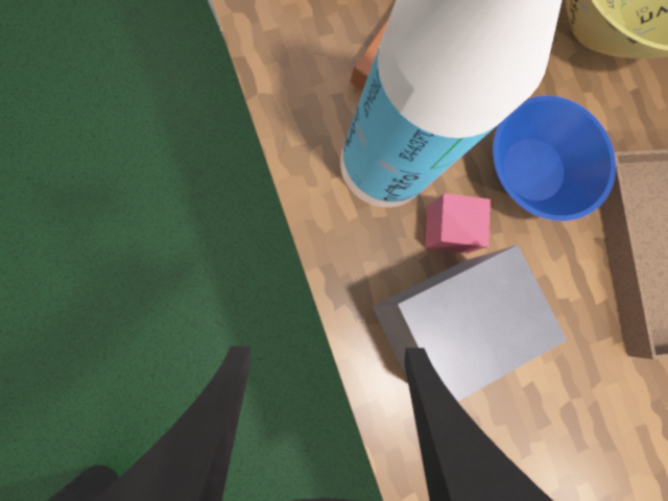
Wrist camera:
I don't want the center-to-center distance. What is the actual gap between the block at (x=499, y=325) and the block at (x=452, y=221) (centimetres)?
0.4 cm
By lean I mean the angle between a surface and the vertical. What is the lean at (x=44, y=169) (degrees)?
90°
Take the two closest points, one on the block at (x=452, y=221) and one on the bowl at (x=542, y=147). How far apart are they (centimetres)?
1.3 cm
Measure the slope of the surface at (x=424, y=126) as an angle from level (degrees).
89°
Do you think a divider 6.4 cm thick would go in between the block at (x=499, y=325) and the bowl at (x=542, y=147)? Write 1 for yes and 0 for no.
0
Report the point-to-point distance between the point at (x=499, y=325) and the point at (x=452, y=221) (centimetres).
7.5 cm
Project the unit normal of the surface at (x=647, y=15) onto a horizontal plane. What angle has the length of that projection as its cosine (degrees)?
41°
